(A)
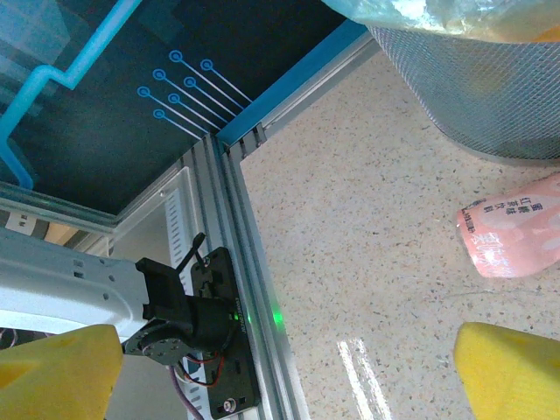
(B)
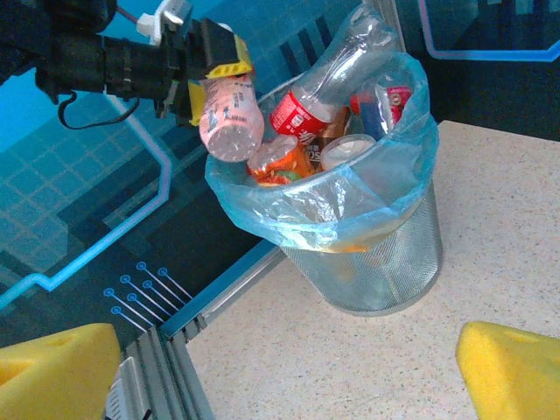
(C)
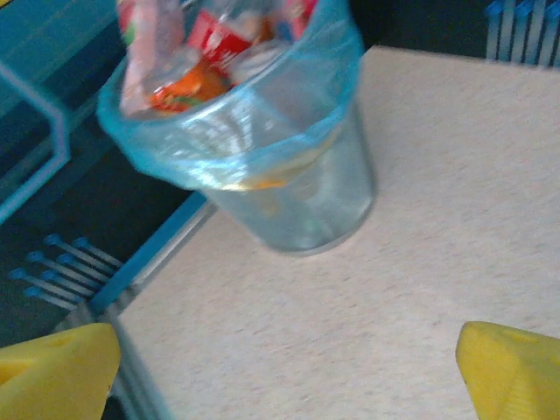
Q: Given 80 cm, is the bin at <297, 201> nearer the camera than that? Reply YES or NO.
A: YES
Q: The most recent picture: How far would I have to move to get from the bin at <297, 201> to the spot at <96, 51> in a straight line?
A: 37.1 cm
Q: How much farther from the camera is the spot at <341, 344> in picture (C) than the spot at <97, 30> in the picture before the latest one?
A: 6.4 cm
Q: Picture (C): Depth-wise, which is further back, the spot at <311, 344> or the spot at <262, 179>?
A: the spot at <311, 344>
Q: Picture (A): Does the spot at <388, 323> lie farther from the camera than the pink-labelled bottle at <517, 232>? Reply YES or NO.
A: YES
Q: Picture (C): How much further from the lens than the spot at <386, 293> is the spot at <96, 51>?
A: 7.6 cm
